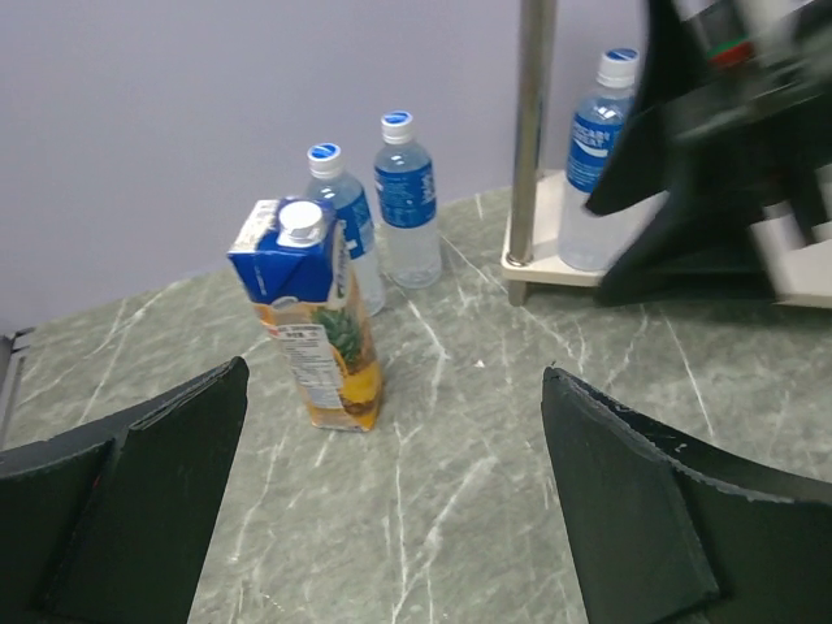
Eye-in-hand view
Identify the direction, left or right, in which the juice carton at column 290, row 254 must move to be horizontally centred in the picture.
right

Would a robot that picked up the juice carton at column 290, row 254 and carried it to the bottle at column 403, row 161 need to move it farther from the camera or closer to the camera?
farther

